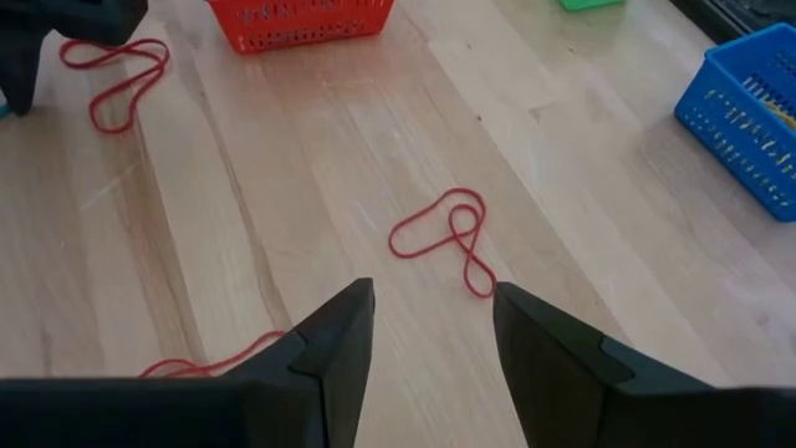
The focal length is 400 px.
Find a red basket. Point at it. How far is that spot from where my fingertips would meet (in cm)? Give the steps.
Where the fingertips would meet: at (439, 294), depth ~ 10.9 cm
Red basket: at (264, 24), depth ~ 29.5 cm
Ahead = object depth - fingertip depth = 29.5 - 10.9 = 18.6 cm
Right of the fingertips ~ -11.1 cm
Down from the fingertips ~ -16.7 cm
Distance = sqrt(ahead**2 + right**2 + down**2) = sqrt(18.6**2 + (-11.1)**2 + (-16.7)**2) = 27.4 cm
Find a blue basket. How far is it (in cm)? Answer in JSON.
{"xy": [736, 135], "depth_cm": 31.1}
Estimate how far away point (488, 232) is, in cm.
27.5
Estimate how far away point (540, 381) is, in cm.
7.9
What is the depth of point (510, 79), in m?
0.348
